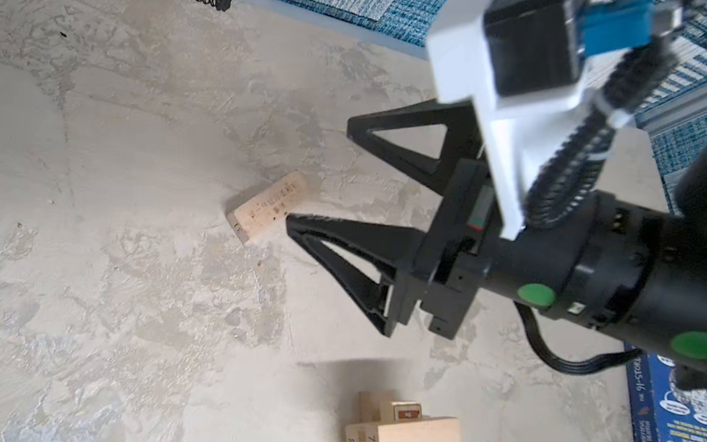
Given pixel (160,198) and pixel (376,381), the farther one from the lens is pixel (376,381).
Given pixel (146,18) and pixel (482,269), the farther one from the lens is pixel (146,18).
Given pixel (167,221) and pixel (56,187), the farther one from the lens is pixel (167,221).
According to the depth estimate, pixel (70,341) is 0.238 meters from the camera.
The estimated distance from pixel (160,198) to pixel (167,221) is 0.017 meters.
